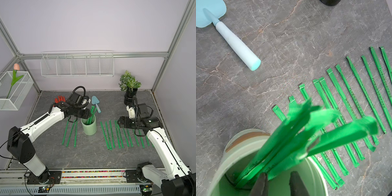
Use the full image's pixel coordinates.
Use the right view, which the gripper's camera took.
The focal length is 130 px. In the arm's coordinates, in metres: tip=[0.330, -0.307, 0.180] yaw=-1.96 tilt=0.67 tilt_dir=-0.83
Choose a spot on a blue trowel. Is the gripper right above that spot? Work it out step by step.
Blue trowel: pixel (232, 40)
Where the gripper would land: (250, 145)
Offset right in the picture ≈ -0.041 m
Offset up in the picture ≈ 0.182 m
Picture right, in the arm's axes = (cos(yaw), sin(yaw)) = (cos(-1.96), sin(-1.96)) = (-0.379, -0.925)
Picture up, in the arm's axes = (-sin(yaw), cos(yaw)) = (0.925, -0.379)
Move = offset right · picture right + offset up · picture up = -0.041 · (-0.379, -0.925) + 0.182 · (0.925, -0.379) = (0.184, -0.031) m
Goal = tip + move = (0.330, -0.307) + (0.184, -0.031) = (0.514, -0.338) m
Distance to move = √(0.184² + (-0.031)²) = 0.187 m
Lined up (within 0.02 m)? 0.187 ≥ 0.02, so no
